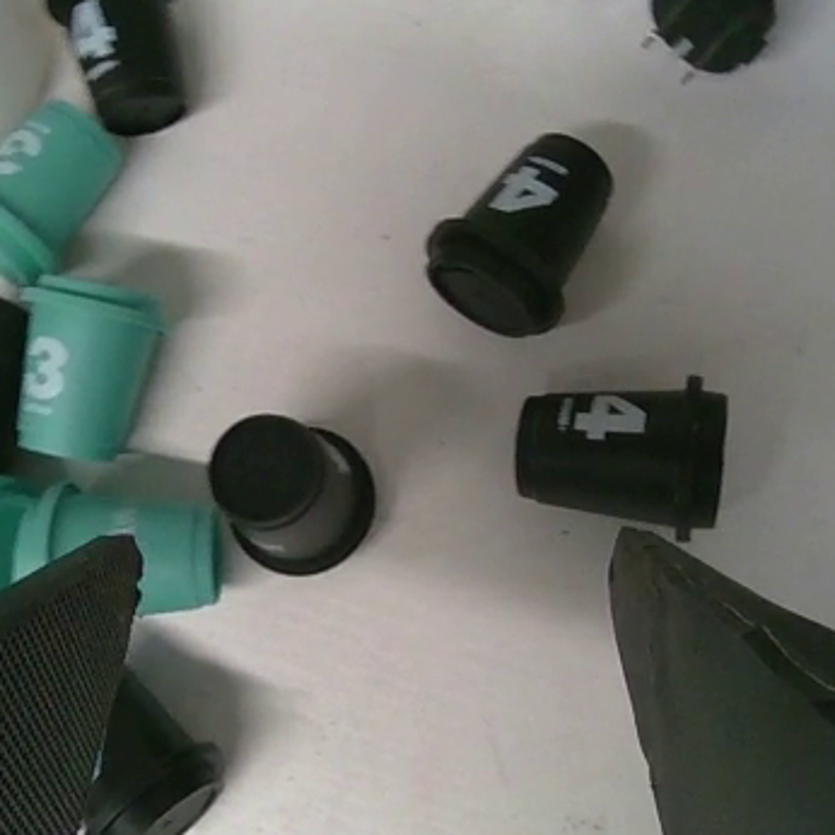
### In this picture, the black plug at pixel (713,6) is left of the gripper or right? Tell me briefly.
Right, that's it.

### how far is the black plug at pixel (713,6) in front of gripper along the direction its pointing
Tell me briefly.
Looks like 14.3 cm.

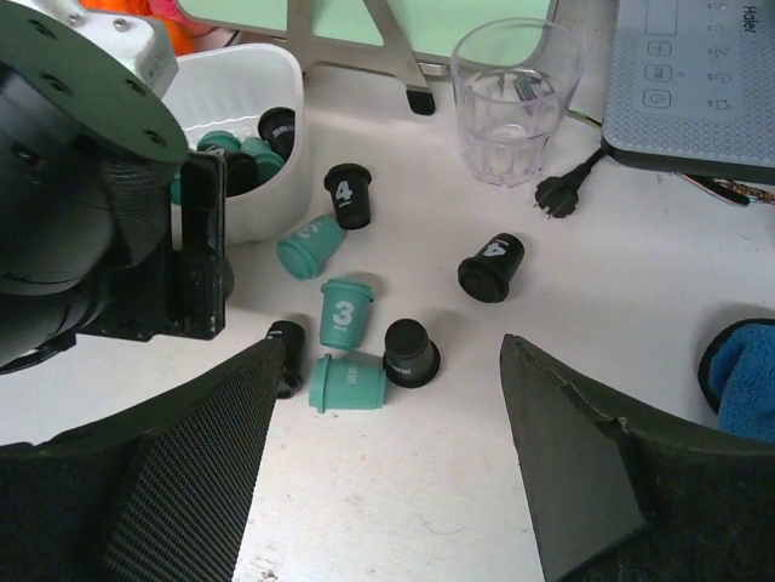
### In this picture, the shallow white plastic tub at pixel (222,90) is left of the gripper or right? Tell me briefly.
Left, that's it.

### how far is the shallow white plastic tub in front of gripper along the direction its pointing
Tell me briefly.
Looks like 30.7 cm.

